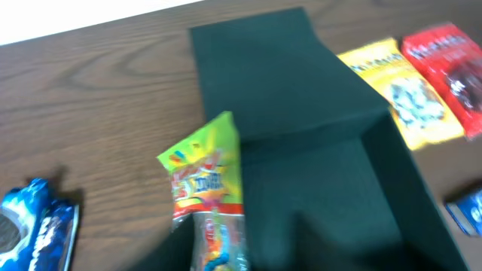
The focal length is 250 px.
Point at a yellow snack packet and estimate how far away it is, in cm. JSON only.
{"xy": [429, 125], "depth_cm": 31.5}
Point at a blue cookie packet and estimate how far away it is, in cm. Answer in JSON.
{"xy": [39, 217], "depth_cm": 27.3}
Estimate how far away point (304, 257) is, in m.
0.066
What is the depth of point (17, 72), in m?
0.375
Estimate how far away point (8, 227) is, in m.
0.256
